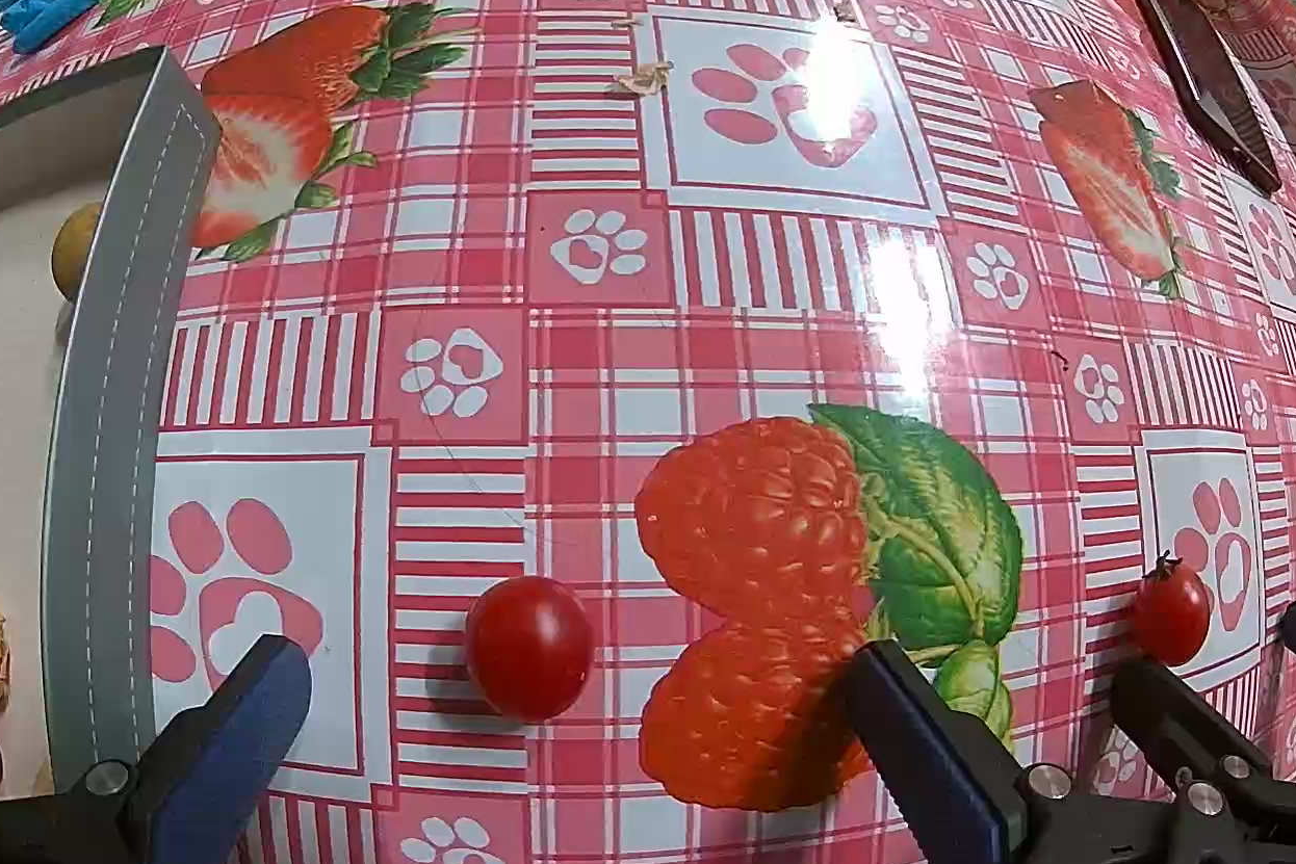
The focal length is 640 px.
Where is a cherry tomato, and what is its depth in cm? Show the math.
Position in the image: (525, 627)
Edge pixels: (466, 649), (592, 649)
Apparent size = 592 - 466 = 126 px
Physical size ≈ 2.0 cm
Depth = focal length · physical size / apparent size = 640 · 2.0 / 126 = 10.2 cm
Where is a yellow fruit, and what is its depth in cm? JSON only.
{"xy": [75, 237], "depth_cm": 10.2}
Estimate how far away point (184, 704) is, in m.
0.11
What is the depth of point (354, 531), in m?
0.12
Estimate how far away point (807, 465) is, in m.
0.12
